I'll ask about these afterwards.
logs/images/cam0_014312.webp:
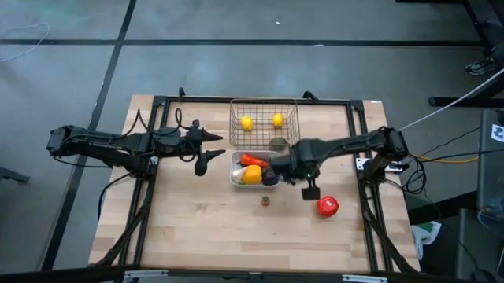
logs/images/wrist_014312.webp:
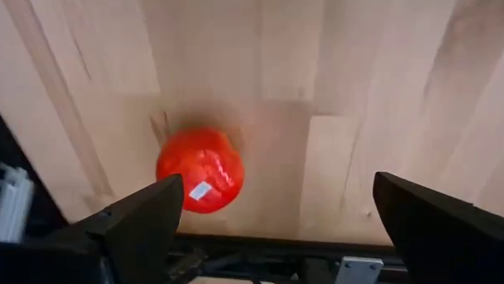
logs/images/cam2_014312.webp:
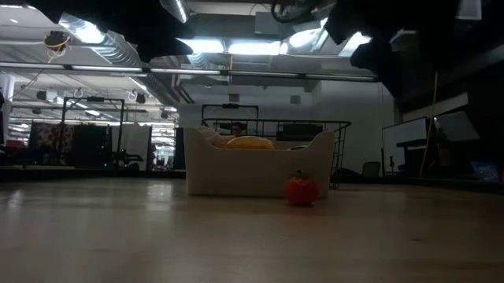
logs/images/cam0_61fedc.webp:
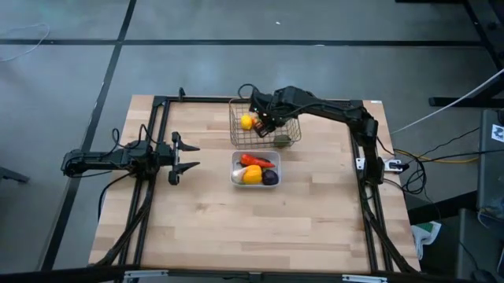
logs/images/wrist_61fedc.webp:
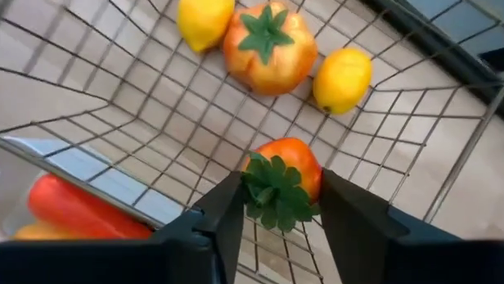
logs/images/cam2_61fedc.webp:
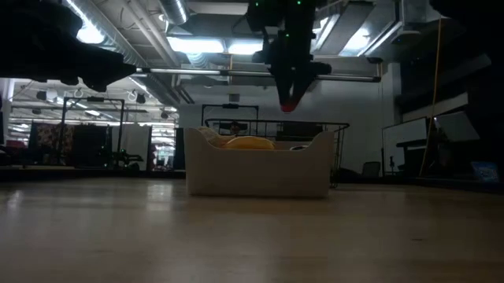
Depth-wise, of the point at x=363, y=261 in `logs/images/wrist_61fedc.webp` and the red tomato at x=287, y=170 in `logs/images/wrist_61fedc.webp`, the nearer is the point at x=363, y=261 in `logs/images/wrist_61fedc.webp`.
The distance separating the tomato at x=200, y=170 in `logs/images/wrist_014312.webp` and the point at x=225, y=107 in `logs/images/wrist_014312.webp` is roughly 6.6 centimeters.
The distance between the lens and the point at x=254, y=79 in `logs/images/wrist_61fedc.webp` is 22.3 centimeters.
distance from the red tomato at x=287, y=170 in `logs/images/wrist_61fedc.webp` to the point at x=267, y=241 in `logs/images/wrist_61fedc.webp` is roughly 21.4 centimeters
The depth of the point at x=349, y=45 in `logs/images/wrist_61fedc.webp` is 27.9 centimeters.
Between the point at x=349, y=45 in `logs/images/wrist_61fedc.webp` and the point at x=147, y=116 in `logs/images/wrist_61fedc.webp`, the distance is 22.2 centimeters.
